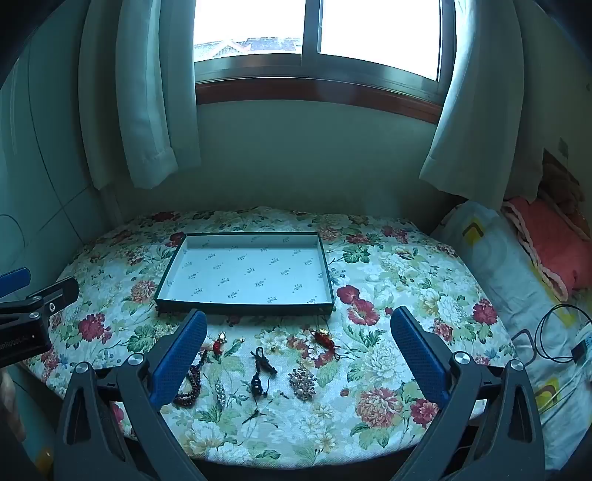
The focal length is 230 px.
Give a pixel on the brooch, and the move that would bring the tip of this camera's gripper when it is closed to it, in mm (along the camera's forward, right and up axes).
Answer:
(303,382), offset (157, 6, -158)

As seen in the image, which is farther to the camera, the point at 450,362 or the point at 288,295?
the point at 288,295

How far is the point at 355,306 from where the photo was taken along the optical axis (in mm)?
411

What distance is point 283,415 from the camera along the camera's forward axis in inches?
9.86

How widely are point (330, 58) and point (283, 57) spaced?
6.05 inches

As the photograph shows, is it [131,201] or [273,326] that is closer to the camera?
[273,326]

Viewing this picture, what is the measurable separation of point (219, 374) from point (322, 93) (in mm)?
714

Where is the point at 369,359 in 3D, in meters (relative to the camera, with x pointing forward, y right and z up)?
(0.323, 0.115, -0.181)

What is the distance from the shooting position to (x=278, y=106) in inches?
22.40

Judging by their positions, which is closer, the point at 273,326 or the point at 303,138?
the point at 273,326

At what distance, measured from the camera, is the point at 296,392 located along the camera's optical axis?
0.915 ft

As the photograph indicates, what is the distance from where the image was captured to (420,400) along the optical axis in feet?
0.837

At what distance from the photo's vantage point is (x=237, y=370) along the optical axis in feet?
0.990

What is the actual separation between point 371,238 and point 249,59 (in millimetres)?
705

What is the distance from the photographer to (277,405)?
262 millimetres

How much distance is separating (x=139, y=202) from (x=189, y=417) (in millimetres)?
765

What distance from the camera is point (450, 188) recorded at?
0.554m

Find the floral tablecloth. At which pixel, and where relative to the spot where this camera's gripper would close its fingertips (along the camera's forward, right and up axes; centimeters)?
[389,267], offset (37.2, 21.2, -0.9)

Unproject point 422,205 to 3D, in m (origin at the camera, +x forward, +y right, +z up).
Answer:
(0.770, 0.475, 0.160)
